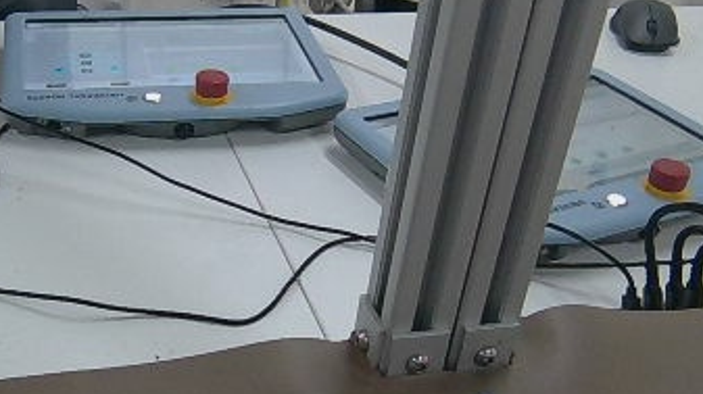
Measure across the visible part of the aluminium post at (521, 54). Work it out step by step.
Actual size ≈ 6.7 cm
Edge pixels: (415, 25), (588, 72)
Size in the image = √((588 - 415)² + (72 - 25)²) = 179 px
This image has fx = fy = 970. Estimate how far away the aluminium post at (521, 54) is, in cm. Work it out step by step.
Distance from the camera = focal length × actual size / size in the image = 970 × 6.7 / 179 = 36.3 cm
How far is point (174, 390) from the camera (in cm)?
40.8
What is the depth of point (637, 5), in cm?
108.9
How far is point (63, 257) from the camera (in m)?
0.673
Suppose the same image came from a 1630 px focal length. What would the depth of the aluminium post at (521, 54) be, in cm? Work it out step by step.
Distance from the camera = focal length × actual size / size in the image = 1630 × 6.7 / 179 = 61.0 cm
